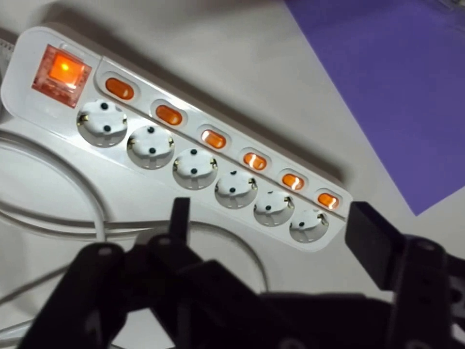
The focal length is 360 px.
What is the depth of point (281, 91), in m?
0.318
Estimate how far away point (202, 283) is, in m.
0.091
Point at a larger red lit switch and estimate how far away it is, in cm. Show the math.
Position in the image: (63, 73)
Edge pixels: (51, 97), (71, 53)
Size in the image = √((71 - 51)² + (97 - 53)²) = 48 px
True size ≈ 3.6 cm
Depth = focal length · true size / size in the image = 360 · 3.6 / 48 = 27.0 cm
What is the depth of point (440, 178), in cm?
37.7
